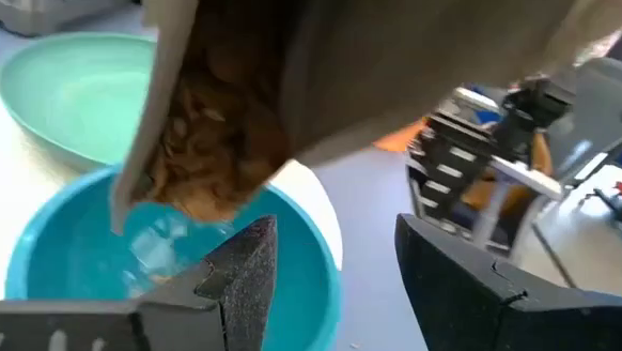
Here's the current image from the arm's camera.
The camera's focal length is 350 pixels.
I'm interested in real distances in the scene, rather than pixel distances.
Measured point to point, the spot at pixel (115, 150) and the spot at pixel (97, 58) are 155 mm apart.
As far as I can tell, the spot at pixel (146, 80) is 408 mm from the camera.
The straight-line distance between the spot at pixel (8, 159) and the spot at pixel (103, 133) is 75 mm.
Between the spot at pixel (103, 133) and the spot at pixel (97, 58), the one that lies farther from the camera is the spot at pixel (97, 58).
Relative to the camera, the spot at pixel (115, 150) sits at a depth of 303 mm.
